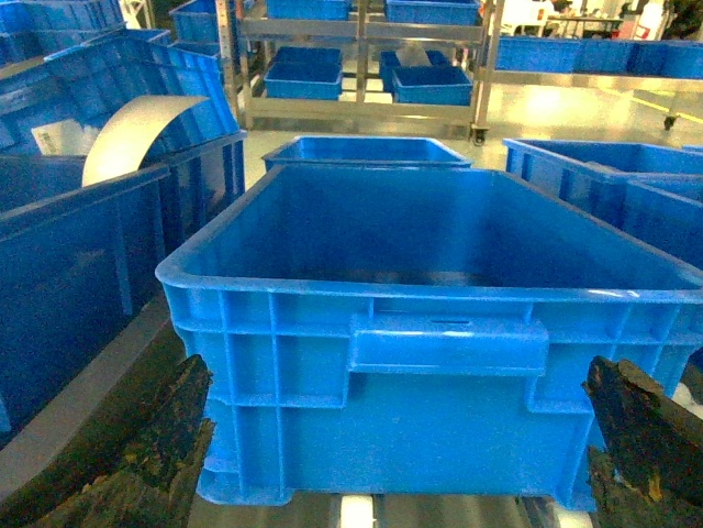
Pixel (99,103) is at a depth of 602 mm.
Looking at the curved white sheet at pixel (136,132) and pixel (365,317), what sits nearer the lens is pixel (365,317).
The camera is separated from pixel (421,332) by 225 mm.
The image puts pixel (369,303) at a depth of 228 mm.
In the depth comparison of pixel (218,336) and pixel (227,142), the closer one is pixel (218,336).
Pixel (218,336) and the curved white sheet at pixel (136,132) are 416 mm apart.
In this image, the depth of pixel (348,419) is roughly 265 mm.
